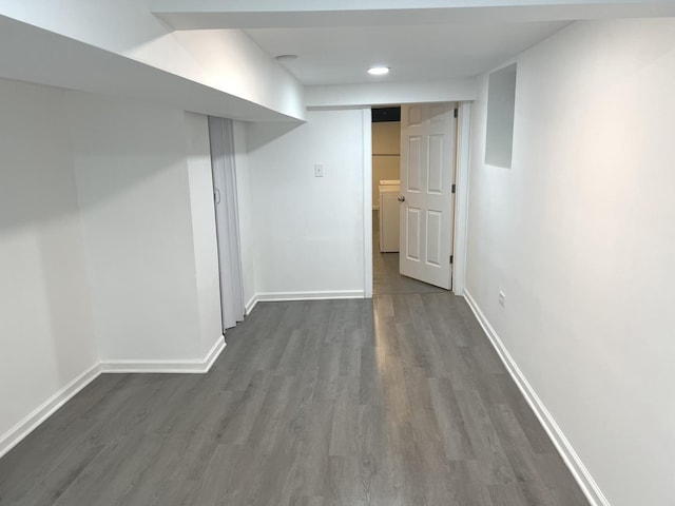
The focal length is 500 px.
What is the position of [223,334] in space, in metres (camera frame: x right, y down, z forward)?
(-0.92, 0.65, 4.01)

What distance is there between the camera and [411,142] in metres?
5.52

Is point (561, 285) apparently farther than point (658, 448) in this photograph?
Yes

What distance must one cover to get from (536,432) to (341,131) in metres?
3.16

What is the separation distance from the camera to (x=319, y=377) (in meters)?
3.41

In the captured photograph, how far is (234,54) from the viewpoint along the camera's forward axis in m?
2.20

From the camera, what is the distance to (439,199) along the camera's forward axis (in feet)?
16.9

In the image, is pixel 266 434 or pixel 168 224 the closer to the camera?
pixel 266 434

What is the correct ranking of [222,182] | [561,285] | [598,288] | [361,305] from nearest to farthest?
[598,288]
[561,285]
[222,182]
[361,305]

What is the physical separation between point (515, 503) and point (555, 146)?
1773mm

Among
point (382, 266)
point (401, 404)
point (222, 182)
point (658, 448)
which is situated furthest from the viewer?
point (382, 266)

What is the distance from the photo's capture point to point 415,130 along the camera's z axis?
214 inches

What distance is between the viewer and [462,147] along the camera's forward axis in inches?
190

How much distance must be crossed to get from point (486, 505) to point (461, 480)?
0.61ft

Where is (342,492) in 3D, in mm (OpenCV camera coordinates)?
(22, 1095, 2287)

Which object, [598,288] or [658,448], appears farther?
[598,288]

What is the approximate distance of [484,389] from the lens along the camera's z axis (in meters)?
3.19

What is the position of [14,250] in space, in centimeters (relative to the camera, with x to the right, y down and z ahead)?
(-173, -1, 268)

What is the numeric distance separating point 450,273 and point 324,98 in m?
2.18

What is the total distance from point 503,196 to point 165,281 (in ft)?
8.10

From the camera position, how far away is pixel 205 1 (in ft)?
4.56

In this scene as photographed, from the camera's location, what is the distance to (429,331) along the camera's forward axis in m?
4.19

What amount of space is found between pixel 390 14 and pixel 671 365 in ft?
4.65
